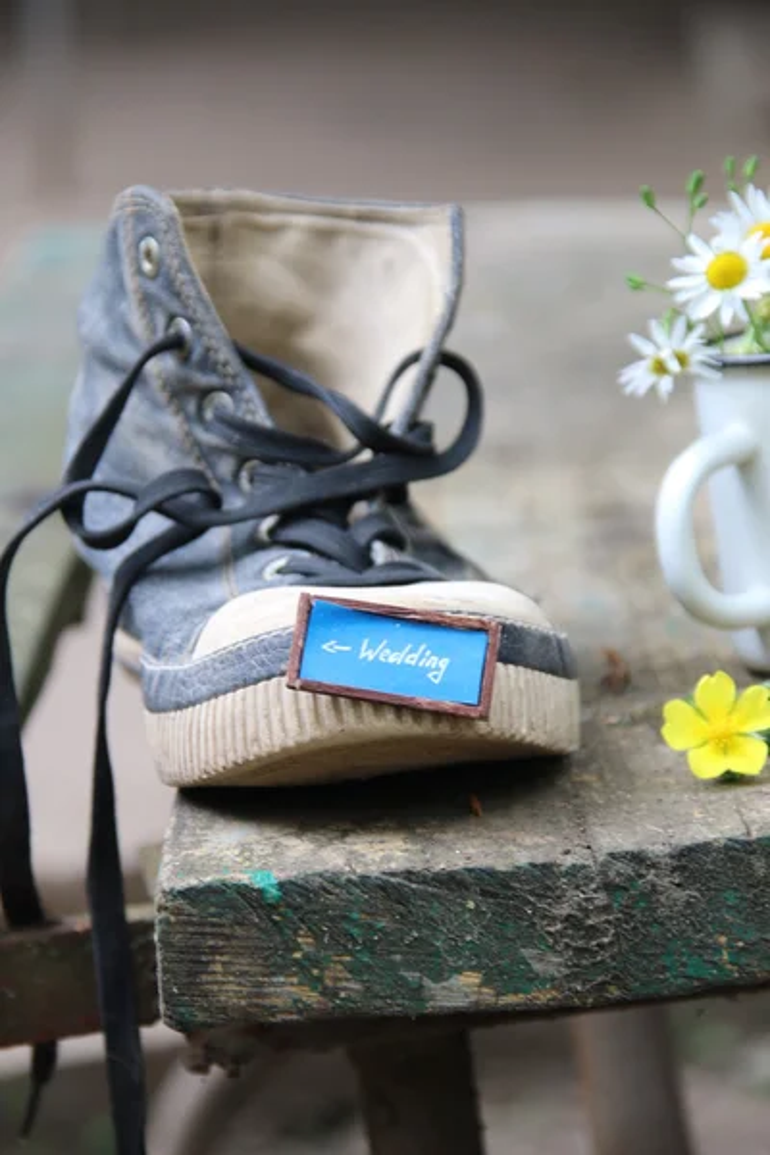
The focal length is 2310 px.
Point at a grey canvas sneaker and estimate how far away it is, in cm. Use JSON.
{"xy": [287, 443], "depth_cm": 61.4}
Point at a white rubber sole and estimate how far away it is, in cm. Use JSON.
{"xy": [353, 734], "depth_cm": 50.5}
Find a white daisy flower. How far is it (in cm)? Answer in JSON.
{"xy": [667, 359], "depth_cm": 58.5}
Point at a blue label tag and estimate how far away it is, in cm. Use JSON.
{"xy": [395, 657], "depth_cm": 50.9}
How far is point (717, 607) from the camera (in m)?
0.59
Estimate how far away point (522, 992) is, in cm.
51.4
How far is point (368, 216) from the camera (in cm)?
66.4
